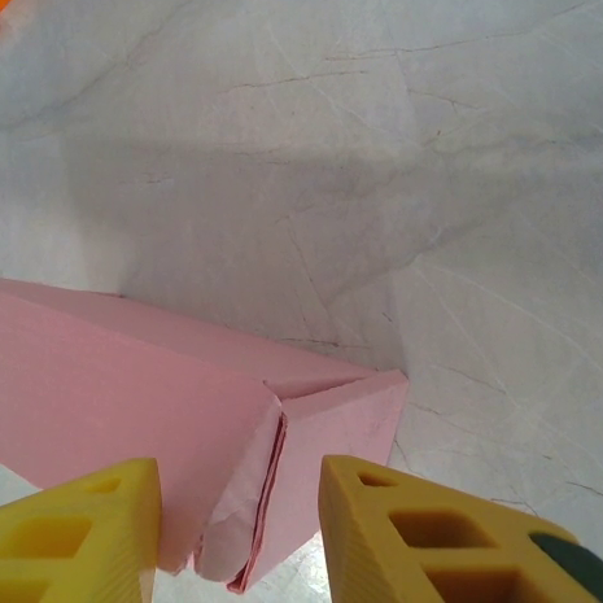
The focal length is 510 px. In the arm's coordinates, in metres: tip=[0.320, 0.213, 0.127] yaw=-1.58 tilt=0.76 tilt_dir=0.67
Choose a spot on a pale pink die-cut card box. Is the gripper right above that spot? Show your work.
Pale pink die-cut card box: at (68, 383)
Going straight down, the gripper lands at: (263, 473)
Offset right in the image ≈ -0.056 m
Offset up in the image ≈ 0.016 m
Image right, in the arm's axes = (cos(yaw), sin(yaw)) = (cos(-1.58), sin(-1.58)) = (-0.009, -1.000)
Image up, in the arm's axes = (-sin(yaw), cos(yaw)) = (1.000, -0.009)
Move = offset right × image right + offset up × image up = -0.056 × (-0.009, -1.000) + 0.016 × (1.000, -0.009) = (0.017, 0.056) m
Target = tip + move = (0.320, 0.213) + (0.017, 0.056) = (0.337, 0.269) m
Length of the move = √(0.017² + 0.056²) = 0.059 m
Lined up (within 0.02 m)? 0.059 ≥ 0.02, so no
